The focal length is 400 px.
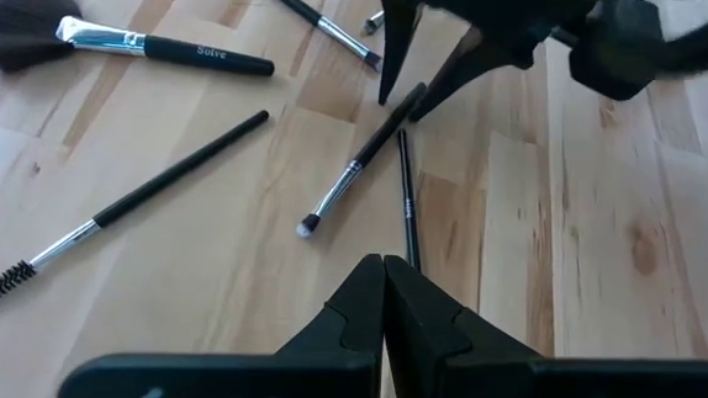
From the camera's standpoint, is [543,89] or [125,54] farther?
[543,89]

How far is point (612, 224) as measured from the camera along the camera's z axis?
0.26 meters

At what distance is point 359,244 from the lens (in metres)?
0.21

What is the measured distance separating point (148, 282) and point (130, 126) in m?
0.09

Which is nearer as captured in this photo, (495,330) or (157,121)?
(495,330)

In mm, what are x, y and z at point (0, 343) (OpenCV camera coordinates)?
(-141, 58, 156)

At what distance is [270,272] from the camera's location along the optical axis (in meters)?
0.19

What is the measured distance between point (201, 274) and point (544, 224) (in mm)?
197

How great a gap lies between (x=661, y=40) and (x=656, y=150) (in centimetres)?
16.2

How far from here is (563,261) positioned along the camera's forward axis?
0.23m

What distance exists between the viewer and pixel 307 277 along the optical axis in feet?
0.65

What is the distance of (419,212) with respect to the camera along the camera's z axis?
22.8 cm

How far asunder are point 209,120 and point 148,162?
4.0 cm

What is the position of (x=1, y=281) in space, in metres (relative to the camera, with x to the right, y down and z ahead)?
(-0.146, 0.034, 0.163)

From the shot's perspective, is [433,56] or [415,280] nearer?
[415,280]

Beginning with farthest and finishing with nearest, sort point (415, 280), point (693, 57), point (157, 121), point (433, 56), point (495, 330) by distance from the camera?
point (433, 56) > point (157, 121) > point (693, 57) > point (415, 280) > point (495, 330)

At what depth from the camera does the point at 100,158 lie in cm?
19.9

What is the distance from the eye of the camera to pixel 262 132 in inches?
8.94

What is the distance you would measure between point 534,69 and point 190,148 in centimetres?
25.5

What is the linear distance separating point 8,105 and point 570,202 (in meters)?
0.32

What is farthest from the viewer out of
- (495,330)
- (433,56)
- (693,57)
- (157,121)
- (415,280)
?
(433,56)

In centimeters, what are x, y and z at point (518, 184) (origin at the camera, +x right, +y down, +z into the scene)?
(10.4, -0.9, 25.3)

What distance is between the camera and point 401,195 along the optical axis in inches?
9.05
